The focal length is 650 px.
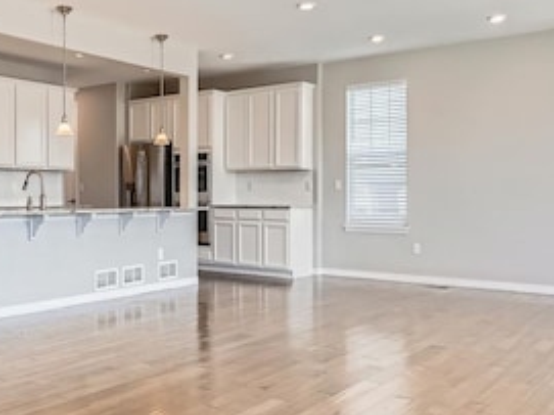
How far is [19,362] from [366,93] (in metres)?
5.76

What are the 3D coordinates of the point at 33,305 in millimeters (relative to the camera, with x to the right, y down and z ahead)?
(-2175, 871, 5594)

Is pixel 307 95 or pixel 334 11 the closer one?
pixel 334 11

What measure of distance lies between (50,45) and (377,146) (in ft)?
13.8

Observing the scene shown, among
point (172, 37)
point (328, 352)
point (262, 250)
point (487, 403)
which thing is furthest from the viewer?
point (262, 250)

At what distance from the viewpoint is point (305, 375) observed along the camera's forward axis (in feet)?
12.8

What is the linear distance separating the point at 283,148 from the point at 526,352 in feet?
15.4

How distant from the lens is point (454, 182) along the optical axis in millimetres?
7780

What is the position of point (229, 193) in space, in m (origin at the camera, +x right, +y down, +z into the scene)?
(-0.71, -0.21, 9.37)

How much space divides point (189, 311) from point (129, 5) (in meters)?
2.80

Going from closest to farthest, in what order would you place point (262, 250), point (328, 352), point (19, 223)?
1. point (328, 352)
2. point (19, 223)
3. point (262, 250)

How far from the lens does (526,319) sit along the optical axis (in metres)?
5.76

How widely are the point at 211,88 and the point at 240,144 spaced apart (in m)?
1.25

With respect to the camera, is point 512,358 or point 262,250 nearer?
point 512,358

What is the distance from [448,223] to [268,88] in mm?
2880

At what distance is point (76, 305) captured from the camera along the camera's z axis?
5.90 metres

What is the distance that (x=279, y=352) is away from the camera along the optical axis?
174 inches

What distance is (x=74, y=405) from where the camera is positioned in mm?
3189

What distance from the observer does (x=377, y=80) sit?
8283mm

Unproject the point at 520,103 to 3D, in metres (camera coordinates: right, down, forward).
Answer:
(2.57, -1.13, 7.38)

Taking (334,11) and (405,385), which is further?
(334,11)

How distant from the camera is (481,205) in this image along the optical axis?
7635 mm

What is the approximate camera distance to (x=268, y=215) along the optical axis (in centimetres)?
830
